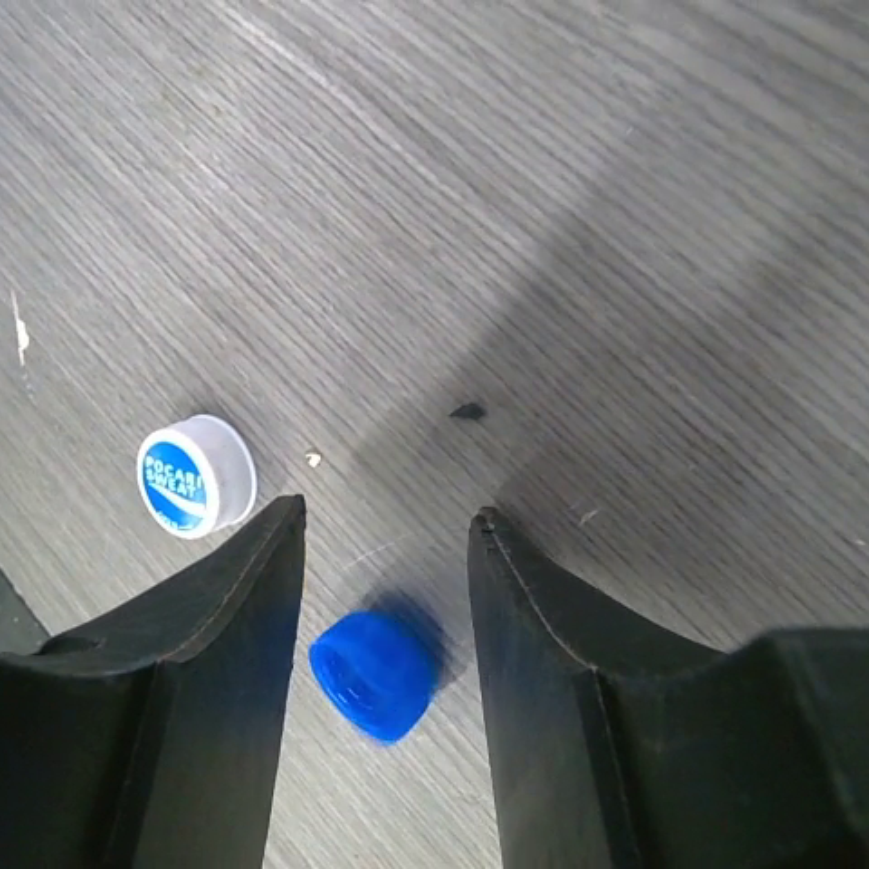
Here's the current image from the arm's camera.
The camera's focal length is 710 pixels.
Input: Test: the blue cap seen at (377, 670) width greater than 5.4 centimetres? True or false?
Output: False
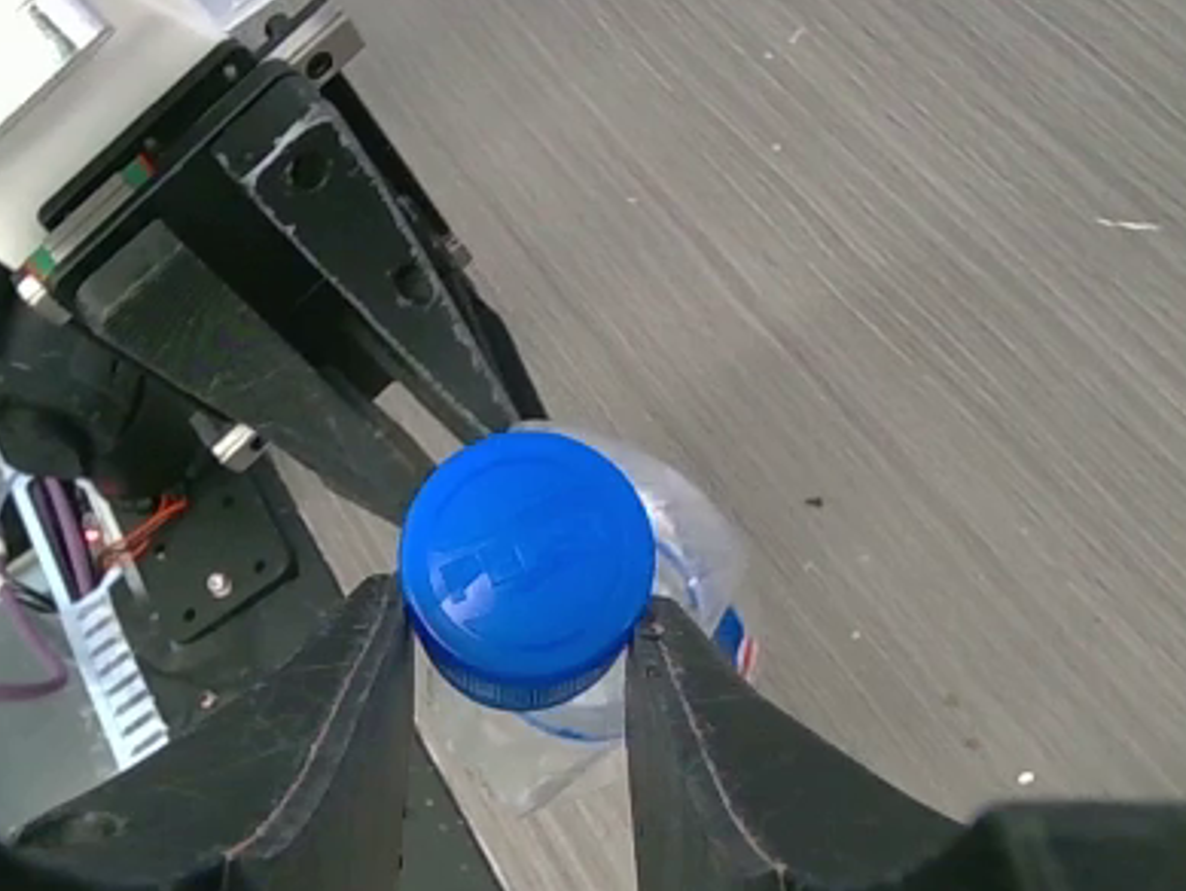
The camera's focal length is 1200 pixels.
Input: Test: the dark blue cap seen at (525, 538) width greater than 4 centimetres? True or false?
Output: False
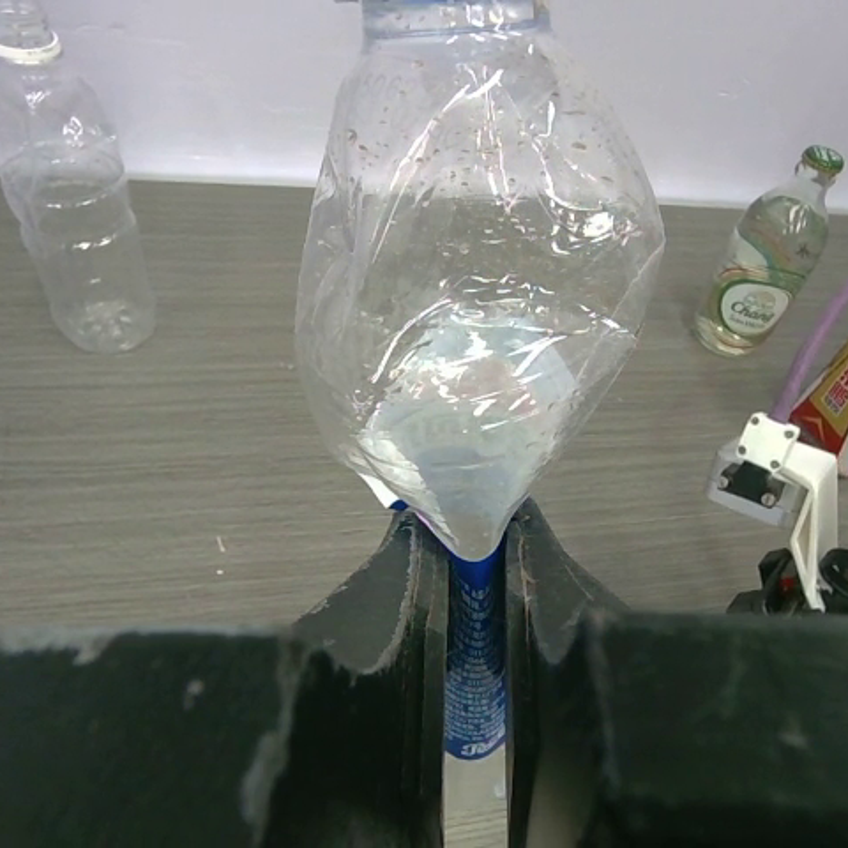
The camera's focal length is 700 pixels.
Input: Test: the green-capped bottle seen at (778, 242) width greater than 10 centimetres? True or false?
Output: False
